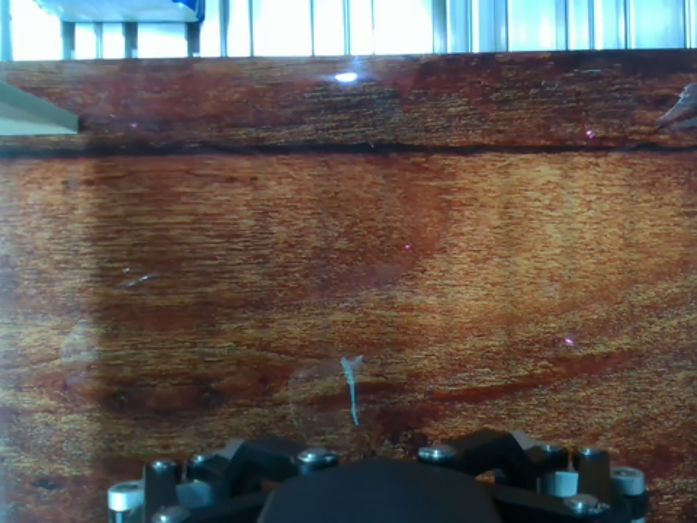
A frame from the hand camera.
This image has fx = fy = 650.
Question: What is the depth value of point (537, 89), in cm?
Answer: 41.8 cm

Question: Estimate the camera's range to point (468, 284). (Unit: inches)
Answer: 16.5 in

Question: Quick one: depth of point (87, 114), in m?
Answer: 0.429 m

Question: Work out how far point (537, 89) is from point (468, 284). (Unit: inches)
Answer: 5.3 in

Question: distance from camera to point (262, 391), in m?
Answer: 0.426 m

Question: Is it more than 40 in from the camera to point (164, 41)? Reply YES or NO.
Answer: NO

